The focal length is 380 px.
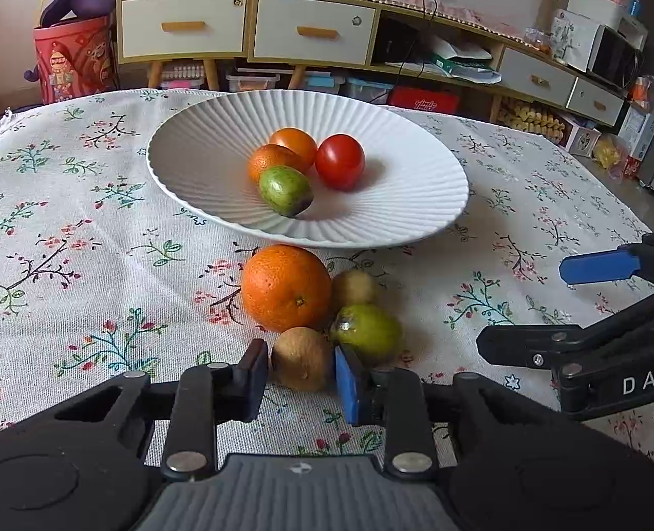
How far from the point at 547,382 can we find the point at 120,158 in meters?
0.331

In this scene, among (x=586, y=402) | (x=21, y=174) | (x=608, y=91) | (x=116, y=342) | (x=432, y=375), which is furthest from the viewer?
(x=608, y=91)

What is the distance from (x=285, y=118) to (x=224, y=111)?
51 millimetres

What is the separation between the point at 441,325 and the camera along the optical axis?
0.200m

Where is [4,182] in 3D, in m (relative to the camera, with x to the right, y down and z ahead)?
(-0.244, -0.064, 0.210)

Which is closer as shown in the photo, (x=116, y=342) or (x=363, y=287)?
(x=116, y=342)

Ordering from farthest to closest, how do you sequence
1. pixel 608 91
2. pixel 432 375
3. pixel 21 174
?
pixel 608 91
pixel 21 174
pixel 432 375

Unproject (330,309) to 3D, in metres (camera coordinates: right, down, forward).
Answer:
(0.001, 0.021, 0.179)

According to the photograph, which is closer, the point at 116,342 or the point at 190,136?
the point at 116,342

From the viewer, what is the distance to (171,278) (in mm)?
187

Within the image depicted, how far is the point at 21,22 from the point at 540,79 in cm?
201.9

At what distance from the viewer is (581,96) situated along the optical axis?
53.52 inches

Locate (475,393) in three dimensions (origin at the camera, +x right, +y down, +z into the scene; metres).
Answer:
(0.038, 0.032, 0.088)

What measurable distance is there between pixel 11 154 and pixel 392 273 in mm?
316

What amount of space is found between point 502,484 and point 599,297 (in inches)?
10.78

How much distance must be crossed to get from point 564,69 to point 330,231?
1671 mm

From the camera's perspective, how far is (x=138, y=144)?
0.285 meters

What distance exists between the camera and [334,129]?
0.996 feet

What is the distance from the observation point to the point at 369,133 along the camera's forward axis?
300mm

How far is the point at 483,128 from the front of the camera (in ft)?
1.600

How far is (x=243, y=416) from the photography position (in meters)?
0.103

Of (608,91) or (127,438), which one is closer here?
(127,438)

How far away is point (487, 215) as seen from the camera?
0.299m
